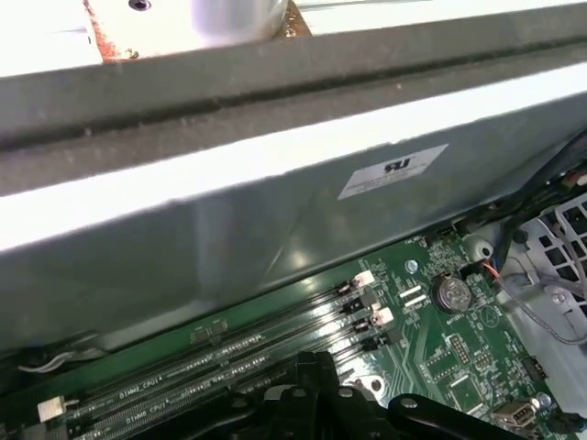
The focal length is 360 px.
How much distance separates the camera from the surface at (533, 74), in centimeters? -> Its depth is about 6.1 cm.
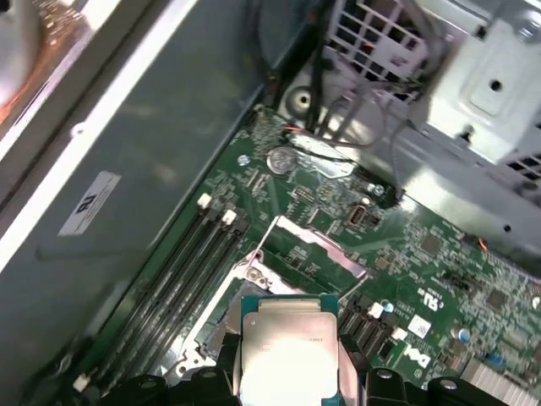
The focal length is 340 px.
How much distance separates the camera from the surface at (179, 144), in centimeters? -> Its depth is about 17.8 cm.
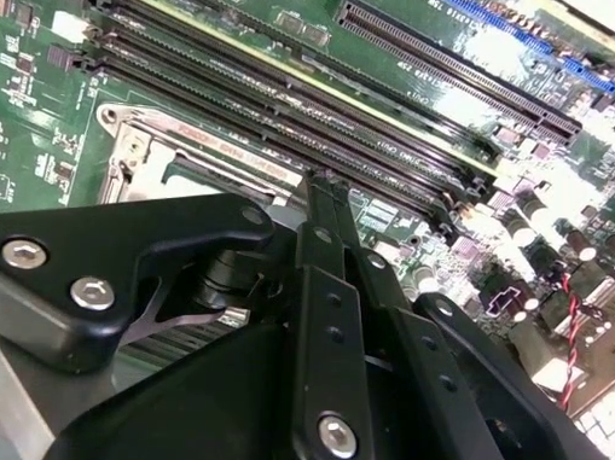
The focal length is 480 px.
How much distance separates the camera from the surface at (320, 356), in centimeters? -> Its depth is about 7.6 cm.
